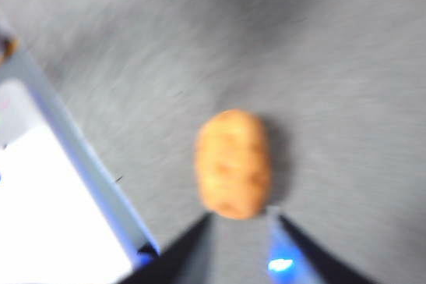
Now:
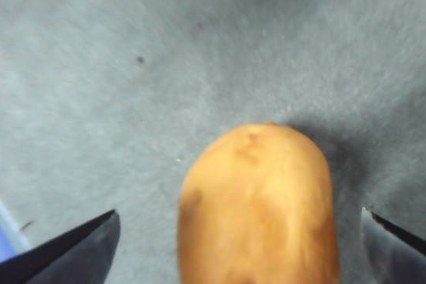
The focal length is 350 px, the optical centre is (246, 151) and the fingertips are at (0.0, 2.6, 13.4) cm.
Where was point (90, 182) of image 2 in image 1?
[152, 154]
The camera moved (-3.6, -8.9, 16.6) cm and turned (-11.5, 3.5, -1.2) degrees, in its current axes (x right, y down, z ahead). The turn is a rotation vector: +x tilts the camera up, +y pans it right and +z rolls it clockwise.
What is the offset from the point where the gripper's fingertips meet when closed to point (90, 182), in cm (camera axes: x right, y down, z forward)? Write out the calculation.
Match in image 1: (152, 154)
Lens distortion: small
Corrected for the turn = (152, 154) rotated by (11.5, -3.5, 1.2) degrees = (127, 80)
Shift in y = 80 − 182 = -102 px
Pixels from centre = 80 − 151 = -71 px
Depth = (focal length × move down − pixels from centre × move ahead) ÷ shift = (350 × (-8.9) − (-71) × 16.6) ÷ (-102) = (-3115 − (-1178.6)) ÷ (-102) = -1936.4 ÷ (-102) = 19.0 cm
Right of the camera = (x − centre x) × depth ÷ focal length = (90 − 246) × 19.0 ÷ 350 = -8.5 cm
Down from the camera = (y − centre y) × depth ÷ focal length = (182 − 151) × 19.0 ÷ 350 = 1.7 cm
Offset = (right, down, depth) − fingertips = (-8.5, 1.7, 19.0) − (0.0, 2.6, 13.4) = (-8.5, -0.9, 5.6) cm
Would the fingertips close on that exact spot? no
